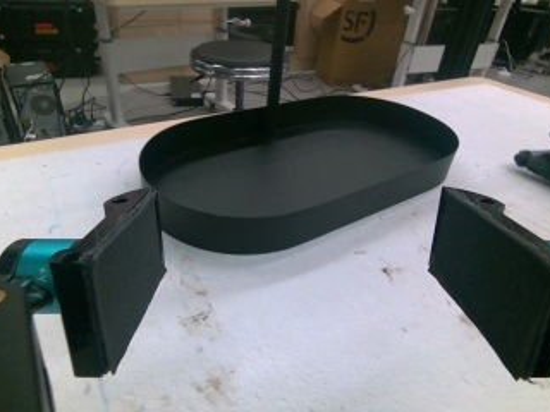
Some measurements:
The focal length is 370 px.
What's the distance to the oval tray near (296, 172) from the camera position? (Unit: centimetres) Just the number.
32.9

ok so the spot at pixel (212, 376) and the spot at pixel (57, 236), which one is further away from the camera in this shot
spot at pixel (57, 236)

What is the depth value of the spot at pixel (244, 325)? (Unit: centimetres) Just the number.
19.6

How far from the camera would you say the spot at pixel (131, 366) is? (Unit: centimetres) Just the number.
17.2

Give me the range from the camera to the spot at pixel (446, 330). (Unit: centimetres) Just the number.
20.5

